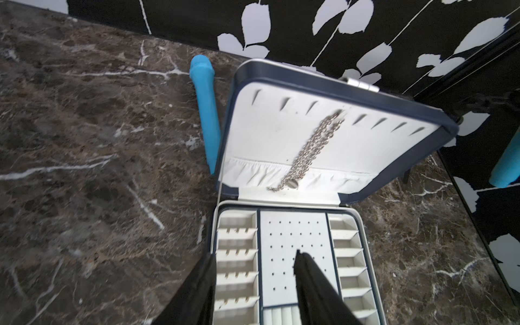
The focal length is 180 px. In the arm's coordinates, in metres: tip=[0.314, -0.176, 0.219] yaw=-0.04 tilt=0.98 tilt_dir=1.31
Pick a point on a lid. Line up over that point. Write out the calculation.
Lid: pixel (392, 130)
Spot straight below the gripper: (219, 259)
Offset right in the image ~ 0.163 m
Offset up in the image ~ 0.118 m
Image right, in the arm's axes = (cos(yaw), sin(yaw)) = (cos(-0.04), sin(-0.04)) = (0.999, -0.040)
Image up, in the arm's axes = (-sin(yaw), cos(yaw)) = (0.040, 0.999)
Move = offset right * image right + offset up * image up = 0.163 * (0.999, -0.040) + 0.118 * (0.040, 0.999) = (0.168, 0.111) m
Target = tip + move = (0.314, -0.176) + (0.168, 0.111) = (0.482, -0.065) m
Distance to move = sqrt(0.168**2 + 0.111**2) = 0.201 m
Lined up before the move (within 0.02 m)? 0.201 >= 0.02, so no
